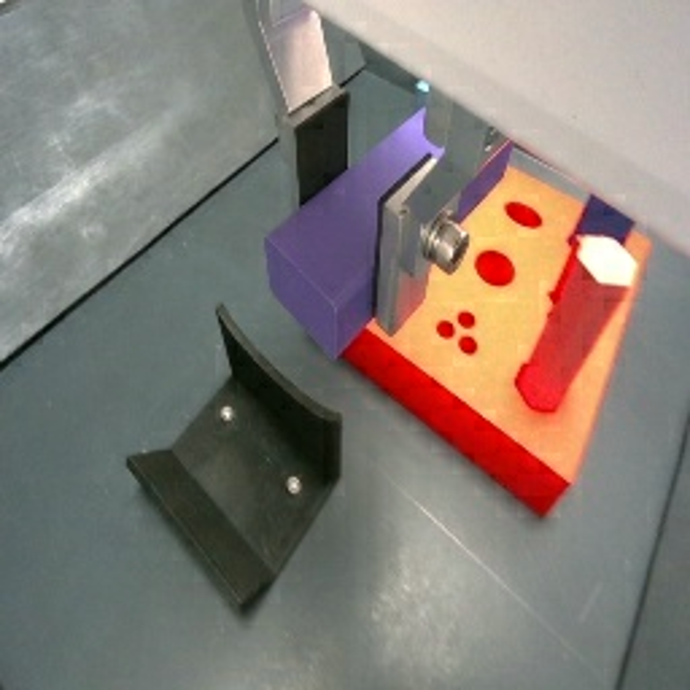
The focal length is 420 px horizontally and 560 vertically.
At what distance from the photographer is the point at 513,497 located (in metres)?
0.331

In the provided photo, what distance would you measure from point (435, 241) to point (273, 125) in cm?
47.7

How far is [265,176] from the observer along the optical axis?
515 mm

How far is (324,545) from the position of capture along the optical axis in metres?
0.313

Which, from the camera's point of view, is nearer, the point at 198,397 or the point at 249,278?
the point at 198,397

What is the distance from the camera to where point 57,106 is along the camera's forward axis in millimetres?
413

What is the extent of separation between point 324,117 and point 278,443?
0.775ft

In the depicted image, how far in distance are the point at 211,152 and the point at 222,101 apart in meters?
0.053

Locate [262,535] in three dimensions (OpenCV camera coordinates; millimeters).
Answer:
(-55, 105, 310)

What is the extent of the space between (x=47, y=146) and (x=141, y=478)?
281 millimetres

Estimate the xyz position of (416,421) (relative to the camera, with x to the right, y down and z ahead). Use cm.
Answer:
(6.8, 5.0, 36.1)

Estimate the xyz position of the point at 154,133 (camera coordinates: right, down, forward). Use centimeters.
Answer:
(-20.1, -17.5, 46.1)

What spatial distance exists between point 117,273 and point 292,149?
1.195 ft

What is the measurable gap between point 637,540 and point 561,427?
0.093 meters

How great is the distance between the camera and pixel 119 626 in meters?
0.288

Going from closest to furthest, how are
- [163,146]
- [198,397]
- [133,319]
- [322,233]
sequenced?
[322,233] < [198,397] < [133,319] < [163,146]

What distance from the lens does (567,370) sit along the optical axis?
0.279 metres

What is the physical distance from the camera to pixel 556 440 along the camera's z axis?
298 millimetres

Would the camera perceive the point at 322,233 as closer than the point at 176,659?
Yes

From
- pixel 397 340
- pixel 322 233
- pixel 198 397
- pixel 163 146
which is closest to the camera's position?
pixel 322 233

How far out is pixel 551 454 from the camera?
11.55 inches

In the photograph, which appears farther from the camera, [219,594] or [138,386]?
[138,386]

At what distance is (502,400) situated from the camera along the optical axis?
31.4 centimetres
